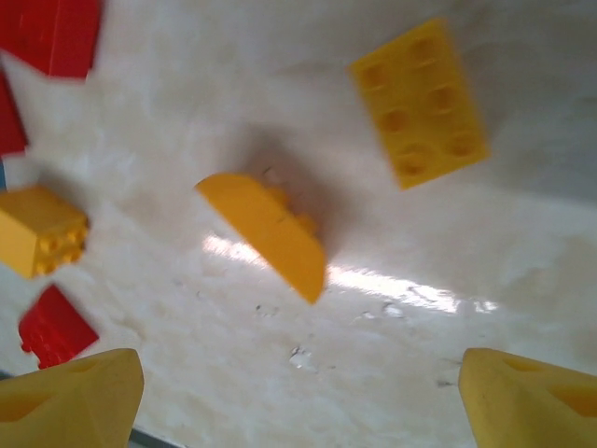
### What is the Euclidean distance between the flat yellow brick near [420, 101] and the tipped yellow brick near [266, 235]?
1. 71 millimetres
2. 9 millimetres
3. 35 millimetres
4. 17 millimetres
1

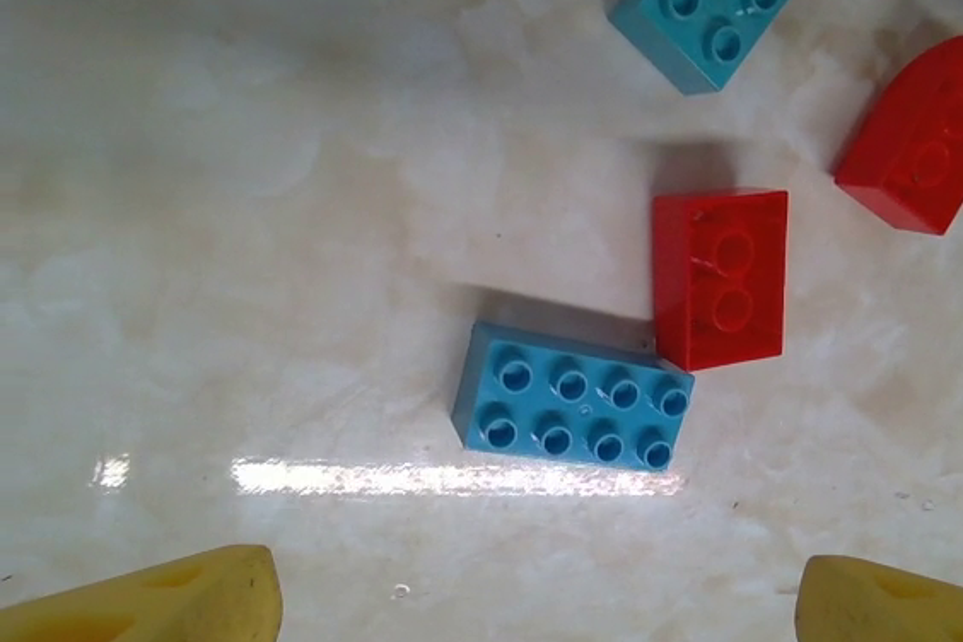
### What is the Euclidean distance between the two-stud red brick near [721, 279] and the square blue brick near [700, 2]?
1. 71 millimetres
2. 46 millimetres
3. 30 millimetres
1

